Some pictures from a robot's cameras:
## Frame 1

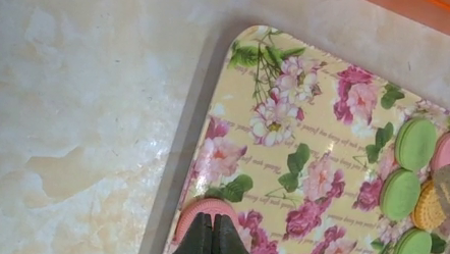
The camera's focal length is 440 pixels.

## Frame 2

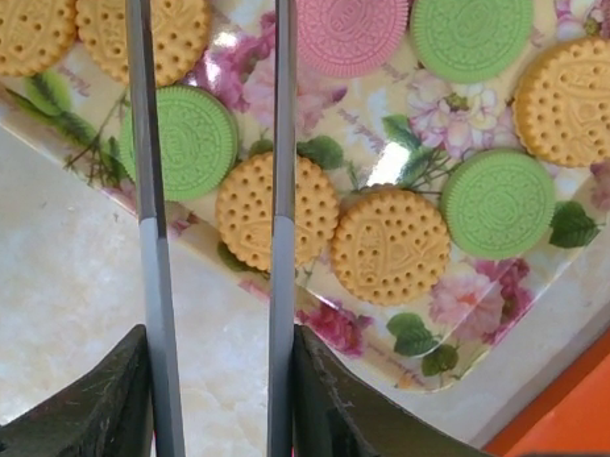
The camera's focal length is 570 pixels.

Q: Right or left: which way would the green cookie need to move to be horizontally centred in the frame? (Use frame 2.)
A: right
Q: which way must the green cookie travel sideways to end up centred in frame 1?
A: left
